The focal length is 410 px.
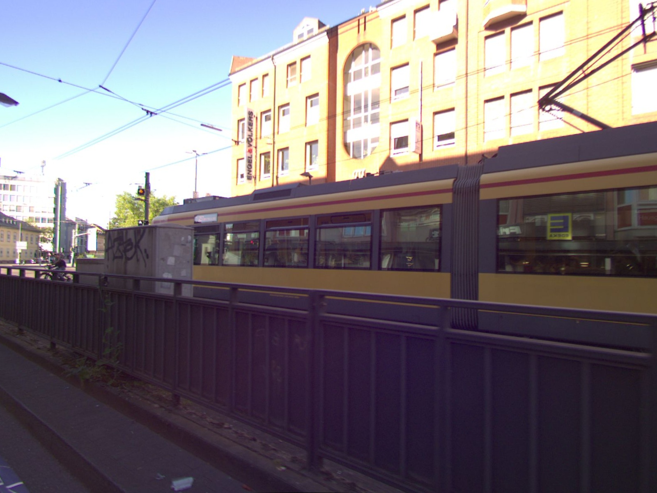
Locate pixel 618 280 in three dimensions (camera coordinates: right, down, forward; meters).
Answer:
(4.13, 0.47, 6.09)

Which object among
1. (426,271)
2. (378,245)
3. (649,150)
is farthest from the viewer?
(378,245)

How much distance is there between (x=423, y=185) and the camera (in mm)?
8075

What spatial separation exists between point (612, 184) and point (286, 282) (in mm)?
6659

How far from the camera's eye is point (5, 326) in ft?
21.4

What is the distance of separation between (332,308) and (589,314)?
15.8ft

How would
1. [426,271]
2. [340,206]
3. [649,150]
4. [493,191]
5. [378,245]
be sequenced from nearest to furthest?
[649,150] < [493,191] < [426,271] < [378,245] < [340,206]

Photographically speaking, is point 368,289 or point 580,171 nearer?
point 580,171

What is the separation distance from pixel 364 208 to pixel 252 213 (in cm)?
366

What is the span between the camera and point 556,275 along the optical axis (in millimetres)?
6559

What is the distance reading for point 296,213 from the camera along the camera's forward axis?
10100 millimetres

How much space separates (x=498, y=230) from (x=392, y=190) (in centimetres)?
224

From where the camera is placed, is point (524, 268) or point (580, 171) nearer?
point (580, 171)

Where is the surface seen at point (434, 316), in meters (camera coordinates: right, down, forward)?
(1.95, 1.27, 7.71)

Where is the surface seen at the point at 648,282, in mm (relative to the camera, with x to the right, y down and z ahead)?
(4379, 471, 5867)

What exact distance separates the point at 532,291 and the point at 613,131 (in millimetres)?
2669

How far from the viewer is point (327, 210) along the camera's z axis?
31.2ft

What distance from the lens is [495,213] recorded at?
23.5ft

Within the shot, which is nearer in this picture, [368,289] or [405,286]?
[405,286]

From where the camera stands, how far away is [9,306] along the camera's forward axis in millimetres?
5936

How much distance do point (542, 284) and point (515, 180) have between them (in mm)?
1704

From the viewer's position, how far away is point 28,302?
541cm

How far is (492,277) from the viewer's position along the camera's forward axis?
23.4 feet
